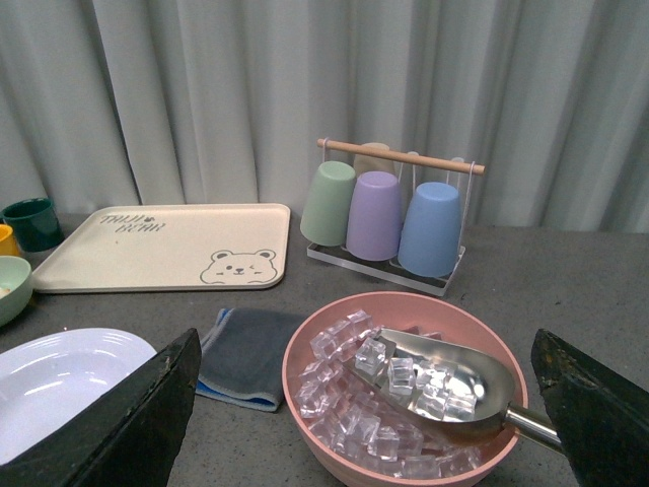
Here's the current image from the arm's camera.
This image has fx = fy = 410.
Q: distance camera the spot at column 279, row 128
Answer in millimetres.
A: That's 718 millimetres.
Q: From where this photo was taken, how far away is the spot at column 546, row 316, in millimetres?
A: 545 millimetres.
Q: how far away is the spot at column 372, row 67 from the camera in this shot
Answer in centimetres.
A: Estimated at 67.4 centimetres.
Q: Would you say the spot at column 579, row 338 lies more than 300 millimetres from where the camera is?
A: yes
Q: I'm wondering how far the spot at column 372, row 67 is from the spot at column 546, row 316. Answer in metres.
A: They're about 0.470 metres apart.
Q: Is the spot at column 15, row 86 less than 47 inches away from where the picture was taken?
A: yes
